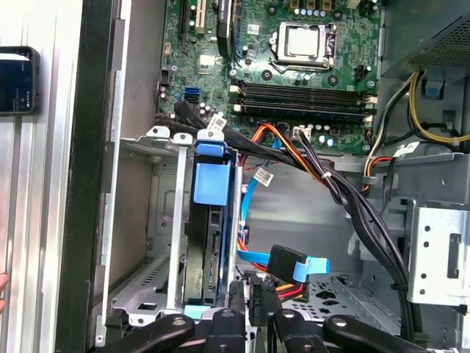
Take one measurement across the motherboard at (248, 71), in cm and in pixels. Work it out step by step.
Physical span ≈ 24.6 cm
Endpoints: (162, 67), (376, 77)
Apparent span = √((376 - 162)² + (77 - 67)²) = 214 px
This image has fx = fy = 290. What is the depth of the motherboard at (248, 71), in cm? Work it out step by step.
Distance = focal length × physical span / apparent span = 290 × 24.6 / 214 = 33.3 cm
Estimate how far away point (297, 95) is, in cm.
32.1
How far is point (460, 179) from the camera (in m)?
0.19
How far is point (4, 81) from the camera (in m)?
0.34
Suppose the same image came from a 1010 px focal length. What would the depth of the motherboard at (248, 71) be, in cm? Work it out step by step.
Distance = focal length × physical span / apparent span = 1010 × 24.6 / 214 = 116.1 cm
